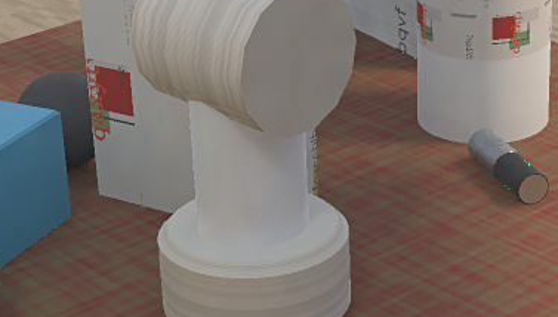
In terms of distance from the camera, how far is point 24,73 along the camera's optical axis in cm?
82.5

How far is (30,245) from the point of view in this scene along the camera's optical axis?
25.38 inches

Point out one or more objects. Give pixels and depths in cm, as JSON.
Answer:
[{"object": "battery", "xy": [508, 166], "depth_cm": 66.7}]

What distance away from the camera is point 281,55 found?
525 millimetres

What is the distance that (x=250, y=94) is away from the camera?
1.708 ft

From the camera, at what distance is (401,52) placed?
828 millimetres

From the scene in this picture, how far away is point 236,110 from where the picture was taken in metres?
0.527

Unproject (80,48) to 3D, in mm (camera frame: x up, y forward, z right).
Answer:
(59, 855, -105)

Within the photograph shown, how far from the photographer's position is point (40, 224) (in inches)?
25.54

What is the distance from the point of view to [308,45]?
53.3 centimetres
